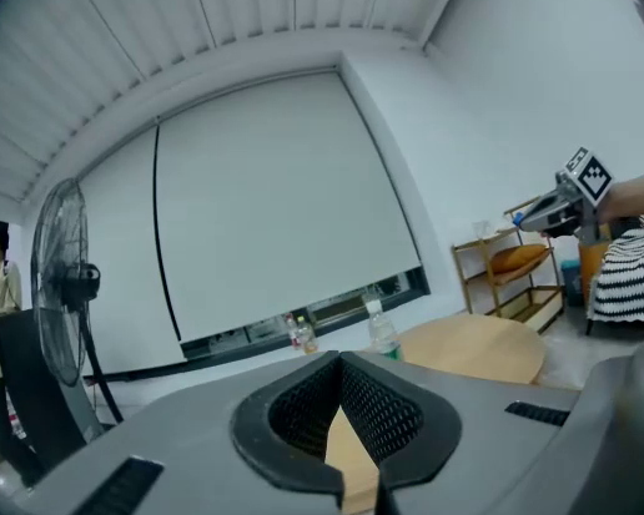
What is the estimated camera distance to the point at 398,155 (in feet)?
3.628

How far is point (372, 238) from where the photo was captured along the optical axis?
3.935 ft

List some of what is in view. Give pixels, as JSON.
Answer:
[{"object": "standing fan", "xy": [63, 277]}, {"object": "wooden shelf", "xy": [512, 276]}]

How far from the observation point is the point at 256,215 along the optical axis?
1.177 meters

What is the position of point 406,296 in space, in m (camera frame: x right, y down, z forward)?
(0.620, 0.287, 1.302)

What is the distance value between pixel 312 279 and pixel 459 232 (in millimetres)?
985

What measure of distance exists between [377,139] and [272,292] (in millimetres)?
1320

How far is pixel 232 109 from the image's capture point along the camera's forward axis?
1.266 metres

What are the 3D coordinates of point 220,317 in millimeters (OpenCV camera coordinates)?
(-643, 374, 1093)

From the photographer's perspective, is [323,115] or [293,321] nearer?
[293,321]

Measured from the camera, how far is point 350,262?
117.3cm

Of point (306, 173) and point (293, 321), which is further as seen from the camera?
point (306, 173)

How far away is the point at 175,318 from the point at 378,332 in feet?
4.366

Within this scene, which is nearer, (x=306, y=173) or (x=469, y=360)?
(x=469, y=360)

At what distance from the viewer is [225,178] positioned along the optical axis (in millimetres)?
1195

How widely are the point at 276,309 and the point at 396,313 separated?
77.2 centimetres

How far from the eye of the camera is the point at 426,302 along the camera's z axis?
1137 mm

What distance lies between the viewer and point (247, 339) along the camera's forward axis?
1.253 meters
